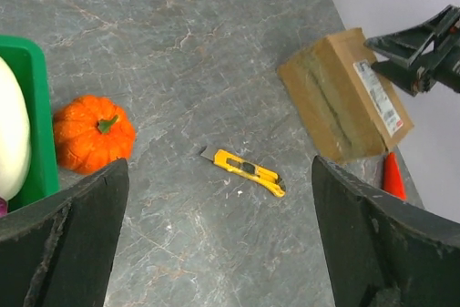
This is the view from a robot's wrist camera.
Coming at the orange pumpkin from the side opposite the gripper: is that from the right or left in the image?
left
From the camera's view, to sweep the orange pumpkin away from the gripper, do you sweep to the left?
yes
